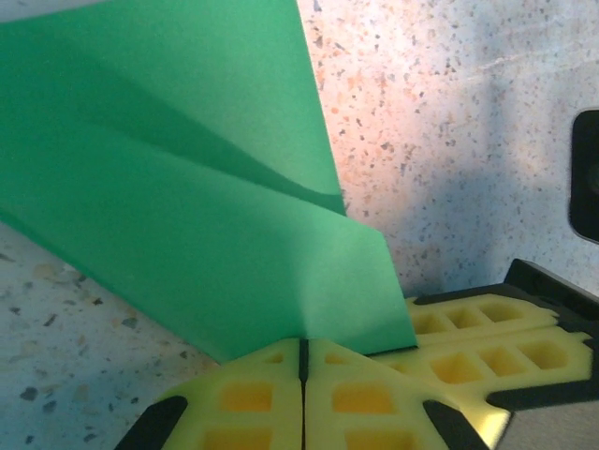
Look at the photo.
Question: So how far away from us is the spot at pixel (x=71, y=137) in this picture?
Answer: That's 6.0 cm.

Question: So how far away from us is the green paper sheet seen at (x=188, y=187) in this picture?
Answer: That's 7.2 cm.

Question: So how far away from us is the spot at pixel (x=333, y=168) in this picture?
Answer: That's 9.4 cm.

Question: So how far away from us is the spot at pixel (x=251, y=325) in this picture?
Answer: That's 8.4 cm.

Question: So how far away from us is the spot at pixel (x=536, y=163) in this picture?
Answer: That's 19.5 cm.

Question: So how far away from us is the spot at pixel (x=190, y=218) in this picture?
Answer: That's 7.2 cm.

